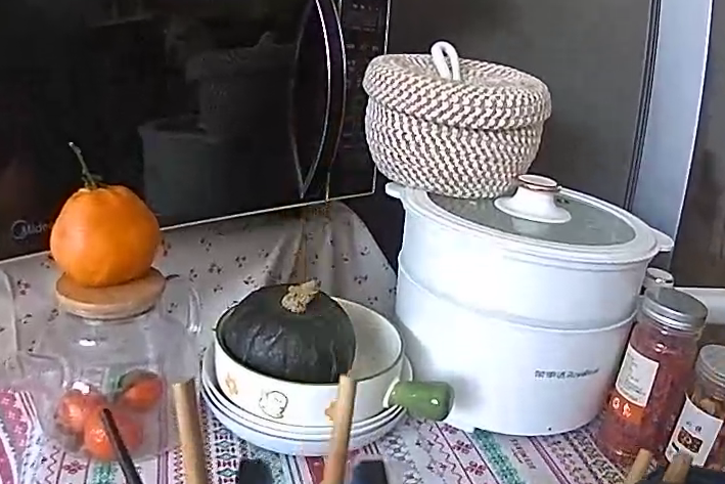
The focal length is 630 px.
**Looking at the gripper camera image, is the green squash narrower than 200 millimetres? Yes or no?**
Yes.

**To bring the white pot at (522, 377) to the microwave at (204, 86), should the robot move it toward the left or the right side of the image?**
left

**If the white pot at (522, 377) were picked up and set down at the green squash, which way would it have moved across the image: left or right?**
left

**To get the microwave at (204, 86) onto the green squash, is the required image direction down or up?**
down

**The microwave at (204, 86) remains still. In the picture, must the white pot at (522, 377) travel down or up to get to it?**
up

